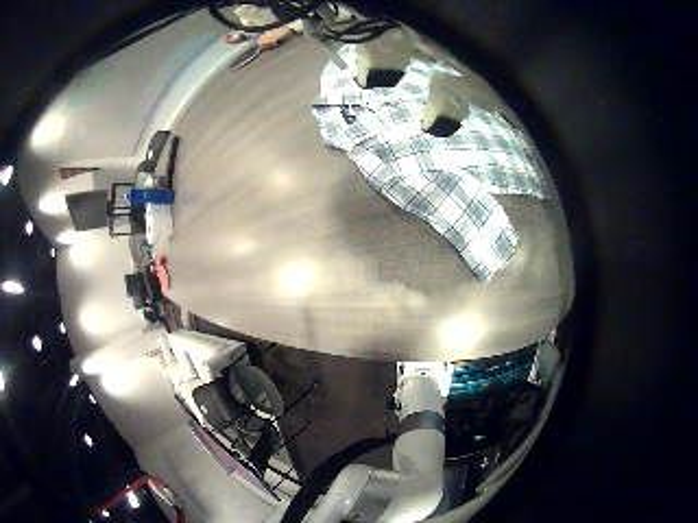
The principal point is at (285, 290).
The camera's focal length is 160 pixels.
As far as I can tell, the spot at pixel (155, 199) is 551 mm from the camera.
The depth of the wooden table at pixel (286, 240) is 319 mm.
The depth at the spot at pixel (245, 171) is 344 mm.
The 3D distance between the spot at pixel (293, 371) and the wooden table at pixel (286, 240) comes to 1477 mm.
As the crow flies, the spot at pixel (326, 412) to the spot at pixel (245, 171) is 1915 mm.
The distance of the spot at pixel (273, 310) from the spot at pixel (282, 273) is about 94 mm.
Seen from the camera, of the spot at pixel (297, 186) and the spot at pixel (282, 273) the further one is the spot at pixel (282, 273).
